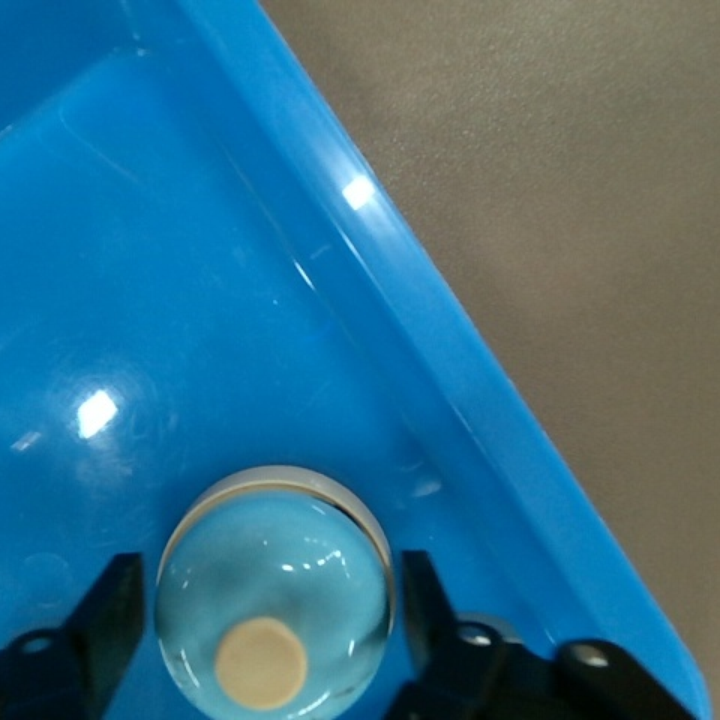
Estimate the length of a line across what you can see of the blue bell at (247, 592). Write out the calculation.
True size: about 5.9 cm
Endpoints: (156, 592), (396, 592)
Size in pixels = 396 - 156 = 240 px
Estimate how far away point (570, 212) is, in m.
0.158
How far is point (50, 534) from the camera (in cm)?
17.0
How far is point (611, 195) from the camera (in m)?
0.158
